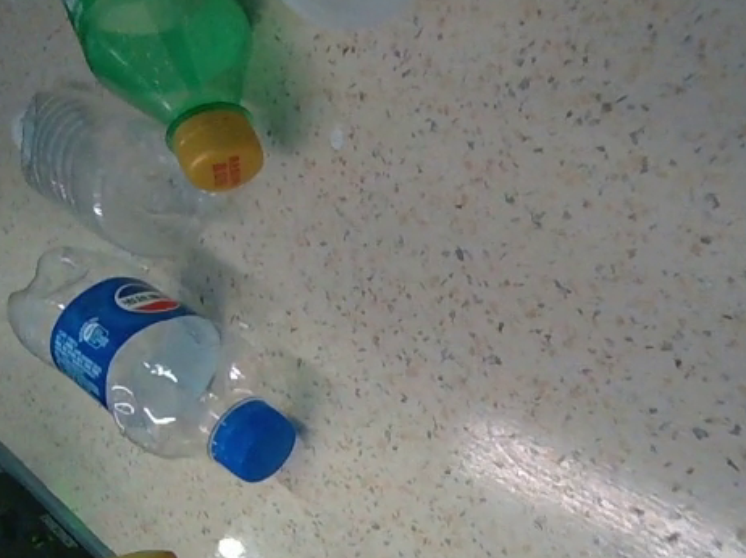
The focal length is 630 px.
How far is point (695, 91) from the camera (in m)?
0.168
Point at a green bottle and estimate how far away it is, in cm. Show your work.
Pixel: (163, 33)
Opposite edges: (108, 87), (249, 27)
Apparent span = sqrt((249 - 108)^2 + (87 - 27)^2) = 153 px
Actual span: about 5.8 cm
Distance = focal length * actual span / apparent span = 630 * 5.8 / 153 = 23.9 cm
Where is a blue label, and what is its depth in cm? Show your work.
Pixel: (110, 312)
Opposite edges: (68, 375), (152, 288)
Apparent span = sqrt((152 - 68)^2 + (375 - 288)^2) = 121 px
Actual span: about 5.1 cm
Distance = focal length * actual span / apparent span = 630 * 5.1 / 121 = 26.6 cm
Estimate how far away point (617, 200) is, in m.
0.184
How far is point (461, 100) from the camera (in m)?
0.210
